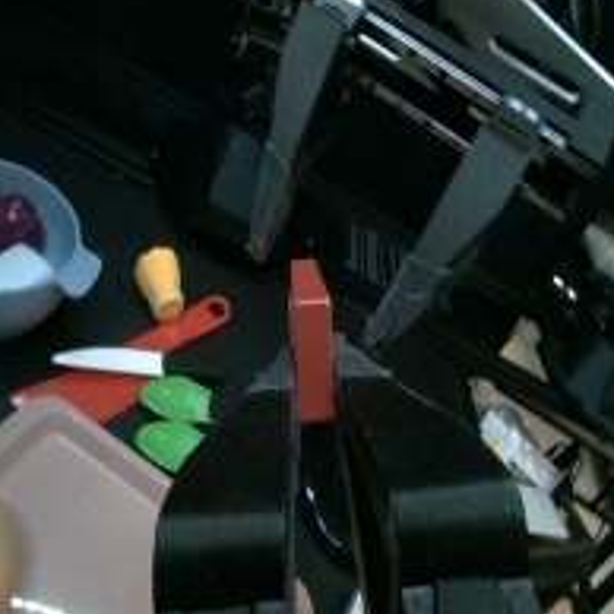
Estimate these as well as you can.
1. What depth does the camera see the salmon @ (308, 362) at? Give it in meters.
Approximately 0.120 meters.
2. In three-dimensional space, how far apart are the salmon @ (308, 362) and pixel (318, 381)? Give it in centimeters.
Approximately 0.4 centimeters.
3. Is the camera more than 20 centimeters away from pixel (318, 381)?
No.
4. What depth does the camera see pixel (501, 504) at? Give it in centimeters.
Approximately 7.4 centimeters.
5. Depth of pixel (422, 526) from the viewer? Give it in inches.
Approximately 2.9 inches.
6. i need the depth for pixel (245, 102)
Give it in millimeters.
Approximately 535 millimeters.
